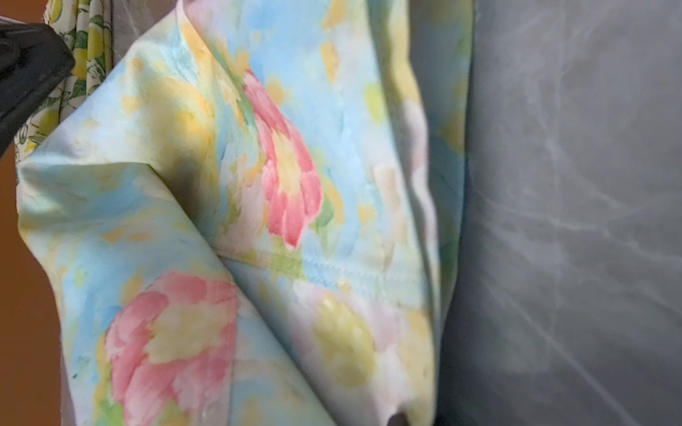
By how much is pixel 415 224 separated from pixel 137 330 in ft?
0.32

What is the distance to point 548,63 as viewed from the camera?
0.245 ft

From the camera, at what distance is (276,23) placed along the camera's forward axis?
0.340ft

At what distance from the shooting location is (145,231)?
0.16m

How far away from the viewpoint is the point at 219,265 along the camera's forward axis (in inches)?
5.94

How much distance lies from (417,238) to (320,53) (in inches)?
1.80

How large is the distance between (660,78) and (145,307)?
14.8 centimetres

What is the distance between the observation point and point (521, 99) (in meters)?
0.08

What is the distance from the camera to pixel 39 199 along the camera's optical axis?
182 mm

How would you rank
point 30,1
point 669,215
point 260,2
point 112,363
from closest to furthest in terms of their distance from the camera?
1. point 669,215
2. point 260,2
3. point 112,363
4. point 30,1

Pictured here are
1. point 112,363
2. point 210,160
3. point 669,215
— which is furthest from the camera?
point 210,160

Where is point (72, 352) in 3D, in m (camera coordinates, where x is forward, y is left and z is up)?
(0.154, 0.087, -0.043)

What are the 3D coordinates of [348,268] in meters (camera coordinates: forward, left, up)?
(0.100, -0.003, -0.013)

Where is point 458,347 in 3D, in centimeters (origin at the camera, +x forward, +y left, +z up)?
(9.2, -2.8, -3.0)

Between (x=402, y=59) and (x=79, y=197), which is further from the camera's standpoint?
(x=79, y=197)

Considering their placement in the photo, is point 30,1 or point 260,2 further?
point 30,1

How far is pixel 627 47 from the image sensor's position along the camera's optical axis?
6.3 centimetres

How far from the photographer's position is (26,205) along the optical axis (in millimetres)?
184

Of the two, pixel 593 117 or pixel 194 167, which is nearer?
pixel 593 117

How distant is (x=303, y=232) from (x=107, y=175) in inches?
4.13

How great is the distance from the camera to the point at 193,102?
6.51 inches

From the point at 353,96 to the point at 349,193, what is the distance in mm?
21
